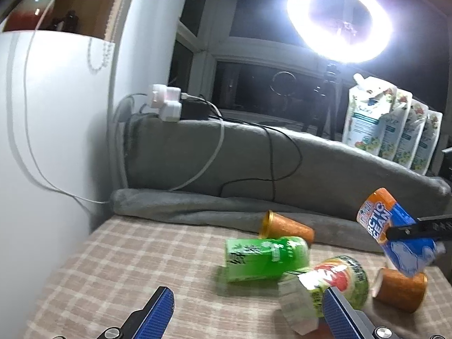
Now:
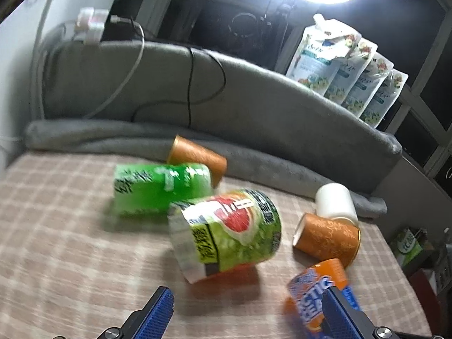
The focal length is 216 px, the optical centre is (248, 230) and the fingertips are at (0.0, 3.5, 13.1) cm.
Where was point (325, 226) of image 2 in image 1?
[398, 277]
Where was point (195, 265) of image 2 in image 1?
[301, 320]
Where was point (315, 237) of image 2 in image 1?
[391, 287]
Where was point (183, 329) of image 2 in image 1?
out of view
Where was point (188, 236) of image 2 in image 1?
[294, 298]
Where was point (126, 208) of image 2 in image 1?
[239, 276]
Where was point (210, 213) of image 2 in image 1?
[320, 278]
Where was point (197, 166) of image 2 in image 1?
[295, 239]
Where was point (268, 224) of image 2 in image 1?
[361, 283]
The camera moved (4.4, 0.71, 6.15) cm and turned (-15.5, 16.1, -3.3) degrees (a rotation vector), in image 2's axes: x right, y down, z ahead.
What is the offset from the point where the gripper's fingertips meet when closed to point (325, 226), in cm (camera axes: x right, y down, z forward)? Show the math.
Same point in image 1: (398, 277)
Lens distortion: too large to triangulate
Depth by eye ≈ 28.0 cm
Right of the camera ≈ 10.5 cm
Down from the camera ≈ -0.6 cm
Offset = (right, down, depth) − fingertips = (10.5, -0.6, 28.0) − (0.0, 3.5, 13.1) = (10.5, -4.1, 14.9) cm
If I closed now, would that point be between the fingertips? no
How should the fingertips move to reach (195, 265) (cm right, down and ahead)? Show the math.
Same point in image 1: (301, 320)
Lens distortion: too large to triangulate
Depth by eye ≈ 17.5 cm
Right of the camera = (x − centre x) × depth / focal length = (195 − 248) × 17.5 / 216 = -4.3 cm
Down from the camera = (y − centre y) × depth / focal length = (265 − 230) × 17.5 / 216 = 2.8 cm
Offset = (right, down, depth) − fingertips = (-4.3, 2.8, 17.5) − (0.0, 3.5, 13.1) = (-4.3, -0.7, 4.4) cm
If I closed now, would that point be between the fingertips? no
